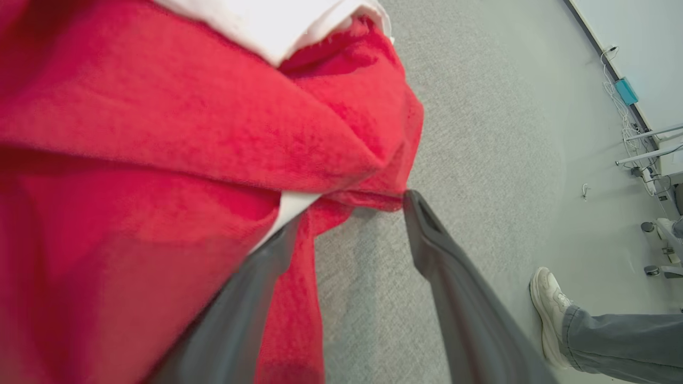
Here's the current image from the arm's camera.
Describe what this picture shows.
A gripper's two dark fingers reach toward a bundle of red and white fabric, with a person's leg and pale shoe at the lower right.
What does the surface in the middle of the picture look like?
It is a plain, speckled grey surface.
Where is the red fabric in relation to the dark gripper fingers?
The red fabric is next to the gripper fingers, mostly to their left and beyond their tips.
Find the distance between the point near (159,133) and the camera.
5.7 centimetres
Between the surface at (576,308) and the surface at (215,14), which is further from where the shot was taken?
the surface at (576,308)
